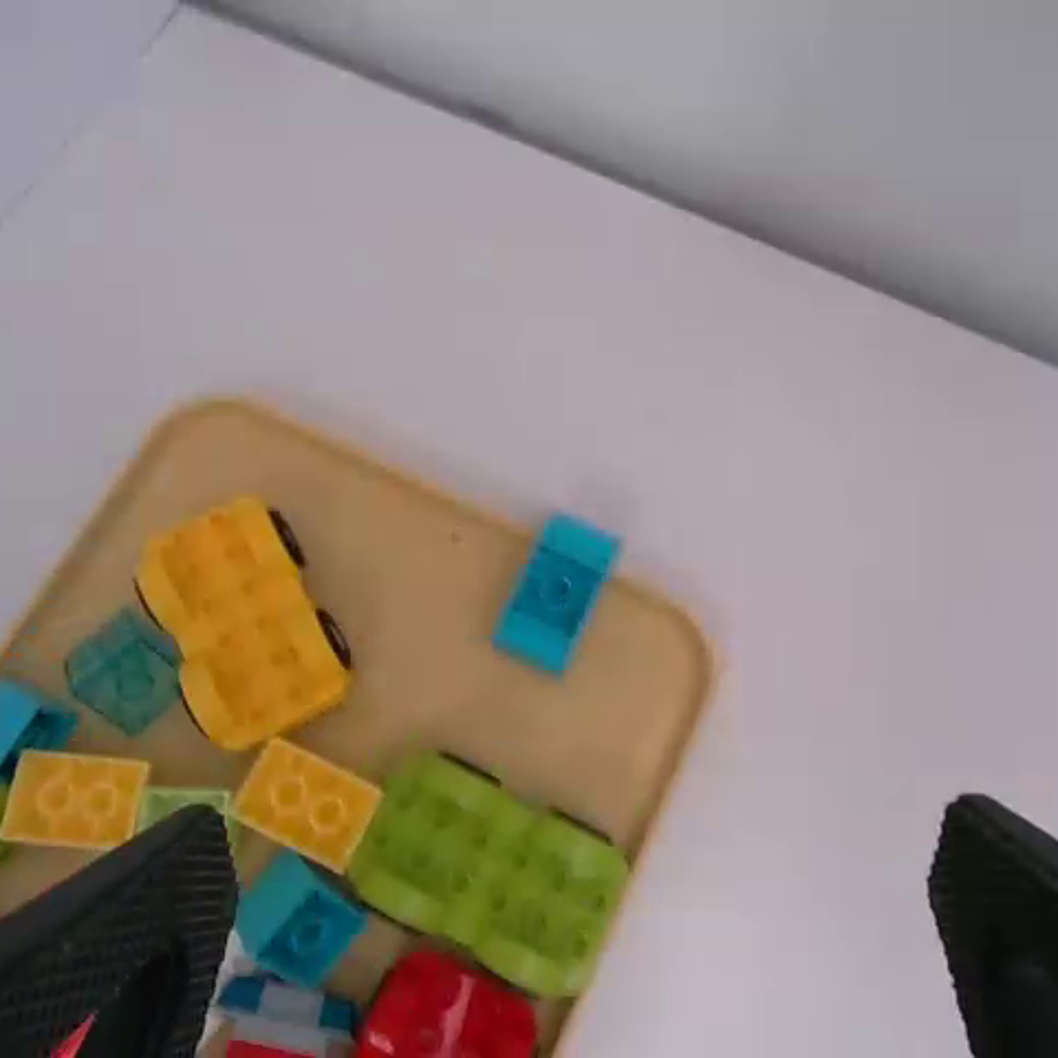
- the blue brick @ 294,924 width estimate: 4.0cm
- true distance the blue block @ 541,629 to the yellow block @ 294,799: 11.2cm
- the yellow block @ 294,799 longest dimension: 4.8cm
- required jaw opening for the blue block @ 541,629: 3.1cm
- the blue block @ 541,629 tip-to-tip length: 6.0cm
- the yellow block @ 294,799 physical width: 3.2cm
